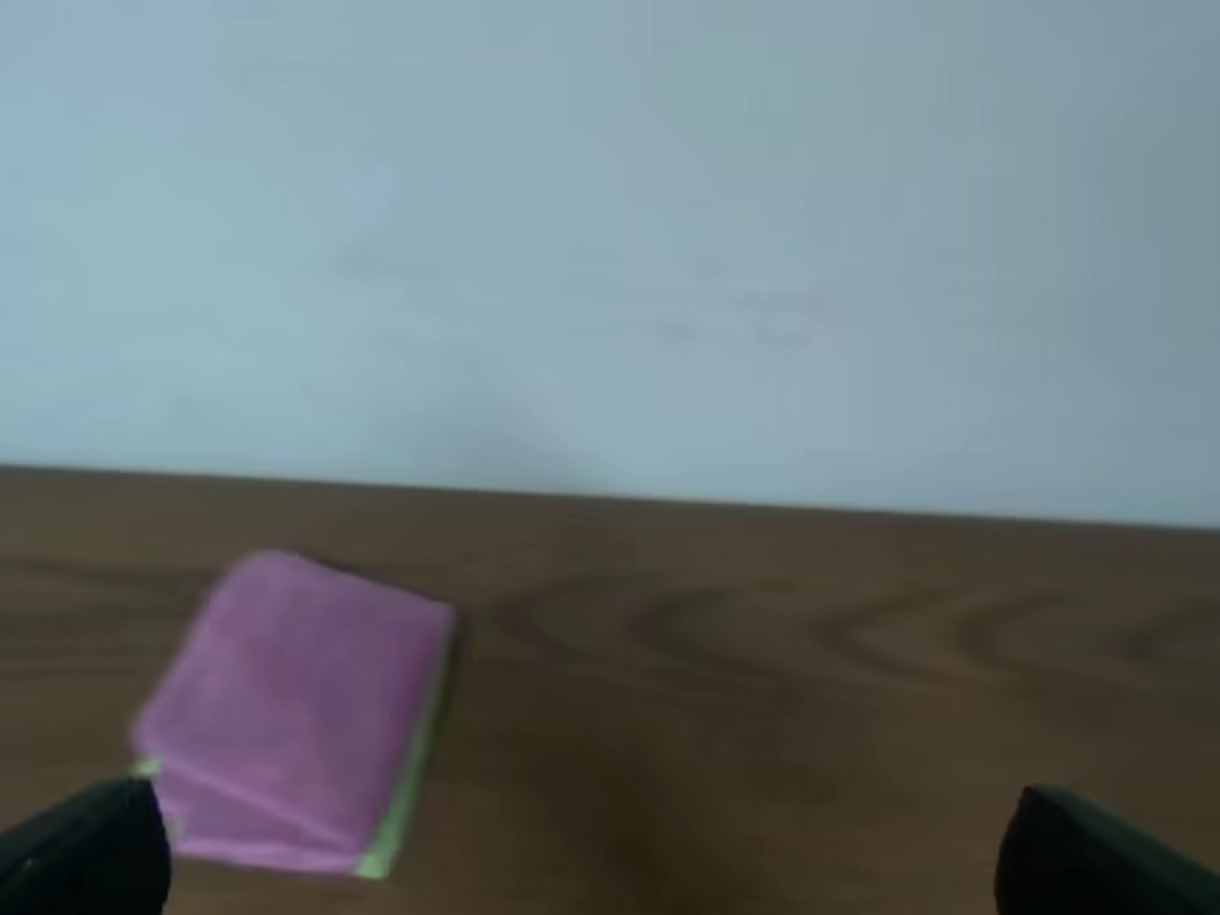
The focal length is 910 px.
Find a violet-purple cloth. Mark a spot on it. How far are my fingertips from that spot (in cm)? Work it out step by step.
Where the fingertips would meet: at (567, 828), depth ≈ 9.5 cm
Violet-purple cloth: at (278, 726), depth ≈ 42.4 cm
Forward = object depth - fingertip depth = 42.4 - 9.5 = 32.9 cm
Right of the fingertips ≈ -13.9 cm
Down from the fingertips ≈ 6.9 cm
Distance = sqrt(forward^2 + right^2 + down^2) = sqrt(32.9^2 + (-13.9)^2 + 6.9^2) = 36.4 cm
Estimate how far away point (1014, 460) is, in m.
0.623
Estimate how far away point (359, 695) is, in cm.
44.5
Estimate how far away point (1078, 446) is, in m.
0.613
